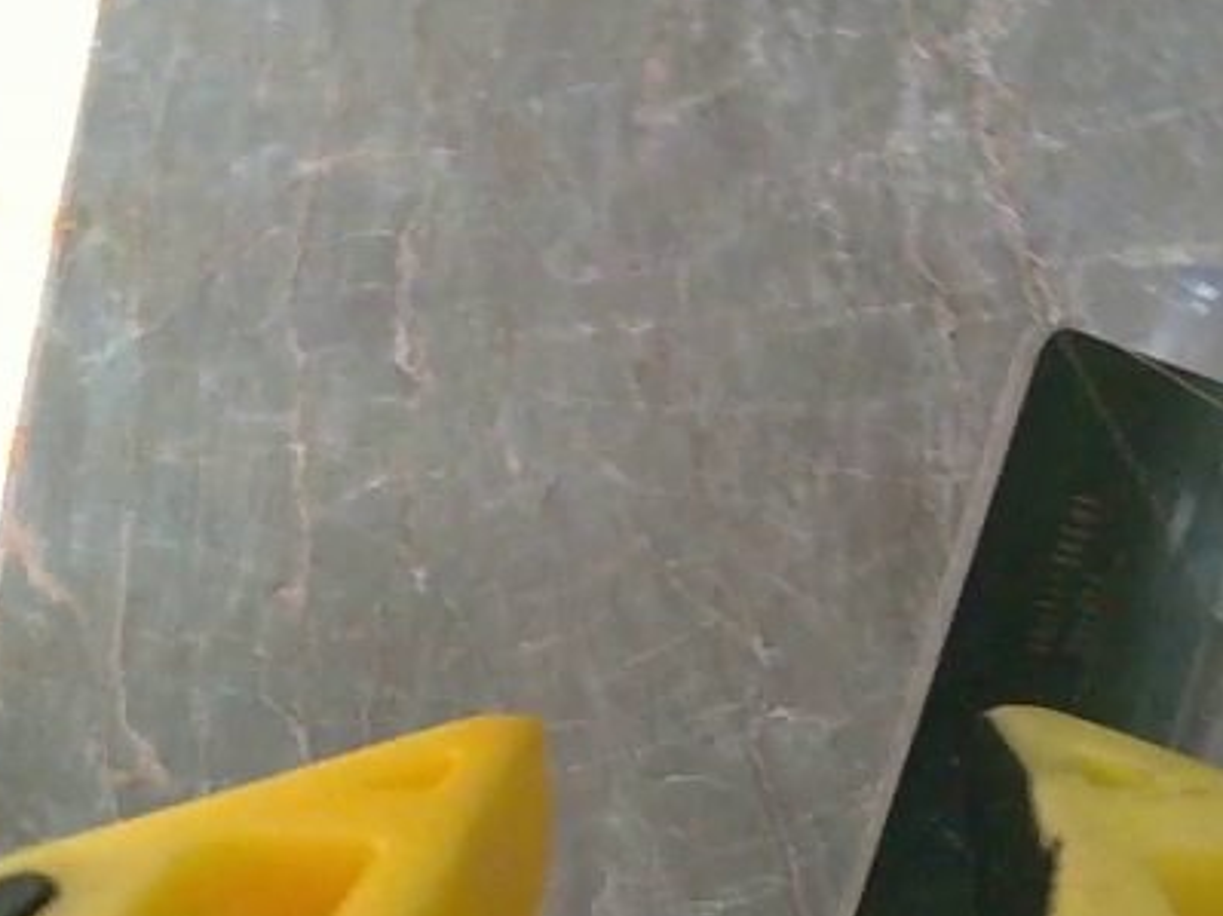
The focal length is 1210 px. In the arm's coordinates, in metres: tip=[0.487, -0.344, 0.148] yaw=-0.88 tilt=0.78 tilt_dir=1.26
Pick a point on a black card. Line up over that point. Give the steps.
Black card: pixel (1108, 543)
Where the gripper would land: (1108, 650)
Offset right in the picture ≈ 0.023 m
Offset up in the picture ≈ 0.017 m
Picture right, in the arm's axes = (cos(yaw), sin(yaw)) = (cos(-0.88), sin(-0.88)) = (0.637, -0.771)
Picture up, in the arm's axes = (-sin(yaw), cos(yaw)) = (0.771, 0.637)
Move = offset right · picture right + offset up · picture up = 0.023 · (0.637, -0.771) + 0.017 · (0.771, 0.637) = (0.028, -0.007) m
Target = tip + move = (0.487, -0.344) + (0.028, -0.007) = (0.515, -0.351) m
Distance to move = √(0.028² + (-0.007)²) = 0.029 m
Lined up before moving (within 0.02 m)? 0.029 ≥ 0.02, so no
